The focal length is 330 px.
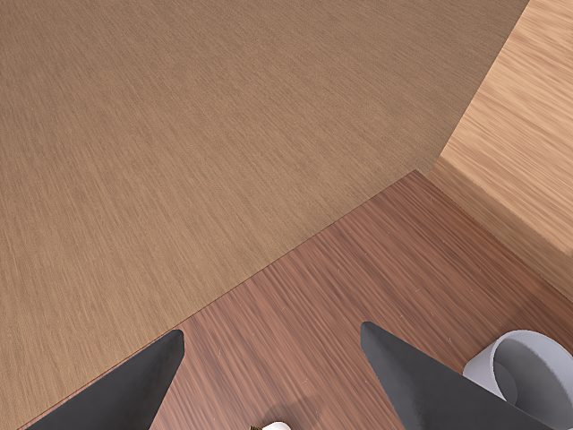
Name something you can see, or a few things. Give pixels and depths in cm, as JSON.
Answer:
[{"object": "cup", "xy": [528, 375], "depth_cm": 36.9}]

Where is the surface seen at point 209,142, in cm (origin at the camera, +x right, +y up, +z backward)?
(-42.8, 39.8, -180.4)

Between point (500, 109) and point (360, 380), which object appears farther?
point (500, 109)

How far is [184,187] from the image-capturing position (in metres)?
1.648

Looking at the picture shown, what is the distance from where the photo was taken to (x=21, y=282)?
4.589 feet

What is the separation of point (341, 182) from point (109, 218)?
1143mm

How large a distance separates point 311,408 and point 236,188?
1341 millimetres

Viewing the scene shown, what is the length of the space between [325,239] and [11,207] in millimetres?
1792

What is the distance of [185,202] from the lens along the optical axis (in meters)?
1.601

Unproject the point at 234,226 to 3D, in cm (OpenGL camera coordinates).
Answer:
(-24.6, -5.2, -153.0)

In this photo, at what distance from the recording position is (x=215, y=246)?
4.843 feet

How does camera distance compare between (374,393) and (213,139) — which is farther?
(213,139)

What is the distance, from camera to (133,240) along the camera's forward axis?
1497mm

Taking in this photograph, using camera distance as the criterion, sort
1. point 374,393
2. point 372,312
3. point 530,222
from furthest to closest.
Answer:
1. point 530,222
2. point 372,312
3. point 374,393

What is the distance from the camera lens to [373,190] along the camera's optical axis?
64.05 inches

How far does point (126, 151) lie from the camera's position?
5.830ft

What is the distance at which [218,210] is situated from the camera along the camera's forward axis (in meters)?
1.575

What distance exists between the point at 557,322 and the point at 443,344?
0.156 metres
